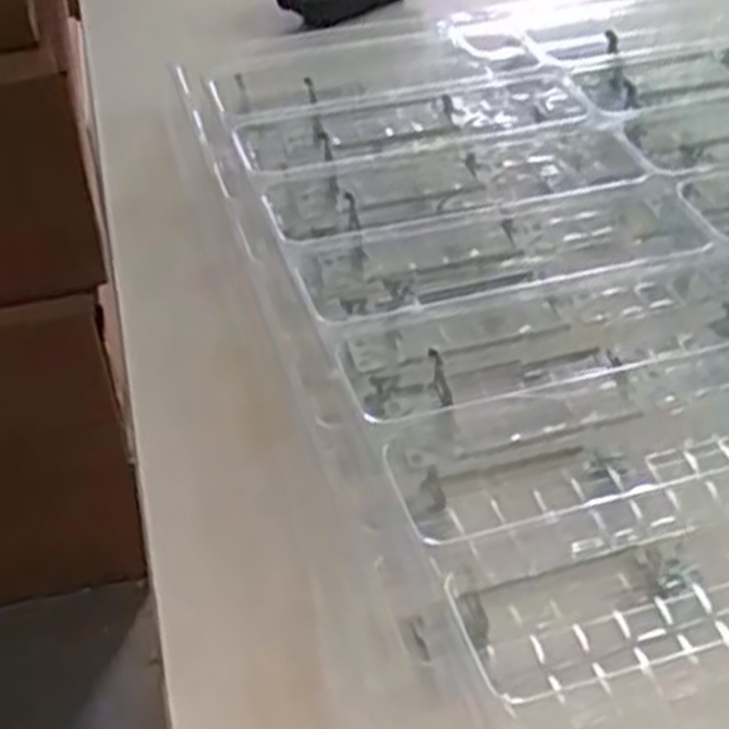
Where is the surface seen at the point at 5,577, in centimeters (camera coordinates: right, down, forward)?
(-40.0, 23.7, 117.5)

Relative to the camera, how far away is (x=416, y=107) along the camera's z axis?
1.755 ft

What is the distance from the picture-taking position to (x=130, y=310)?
1.703 feet

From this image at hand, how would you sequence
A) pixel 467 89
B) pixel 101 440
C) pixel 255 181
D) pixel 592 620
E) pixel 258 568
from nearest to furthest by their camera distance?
pixel 592 620, pixel 258 568, pixel 255 181, pixel 467 89, pixel 101 440

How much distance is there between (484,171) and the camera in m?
0.49

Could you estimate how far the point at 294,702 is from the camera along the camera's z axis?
0.34 m

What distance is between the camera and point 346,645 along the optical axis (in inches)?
13.73

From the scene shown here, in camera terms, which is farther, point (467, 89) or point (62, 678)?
point (62, 678)

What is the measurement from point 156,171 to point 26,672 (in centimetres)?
78.6

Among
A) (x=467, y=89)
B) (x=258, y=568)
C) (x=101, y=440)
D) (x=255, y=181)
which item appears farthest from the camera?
(x=101, y=440)

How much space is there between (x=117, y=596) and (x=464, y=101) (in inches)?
31.76

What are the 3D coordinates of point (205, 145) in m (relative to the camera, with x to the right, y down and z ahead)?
(-0.081, -0.111, 0.535)

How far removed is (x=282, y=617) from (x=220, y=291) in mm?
166

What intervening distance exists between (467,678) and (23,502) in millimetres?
882

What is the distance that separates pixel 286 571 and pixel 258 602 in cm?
1.6

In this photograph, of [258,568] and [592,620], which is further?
[258,568]

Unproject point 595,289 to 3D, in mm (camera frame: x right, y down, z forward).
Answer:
(93, -30, 422)

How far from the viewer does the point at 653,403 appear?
1.250ft

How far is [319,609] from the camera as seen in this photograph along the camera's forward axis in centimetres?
36.6

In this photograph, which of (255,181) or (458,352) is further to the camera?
(255,181)

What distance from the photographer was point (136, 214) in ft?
1.88

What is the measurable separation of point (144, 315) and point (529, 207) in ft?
0.63

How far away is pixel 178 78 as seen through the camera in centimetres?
55.5
